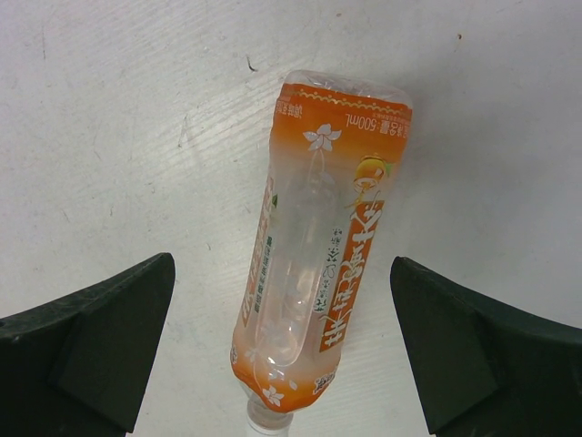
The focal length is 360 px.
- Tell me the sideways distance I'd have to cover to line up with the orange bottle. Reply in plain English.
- Seen from the wrist camera, the orange bottle is offset from the fingertips by 0.016 meters right.
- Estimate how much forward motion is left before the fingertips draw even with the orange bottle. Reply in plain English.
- In the gripper's forward direction, the gap from the tips to the orange bottle measures 0.009 meters.
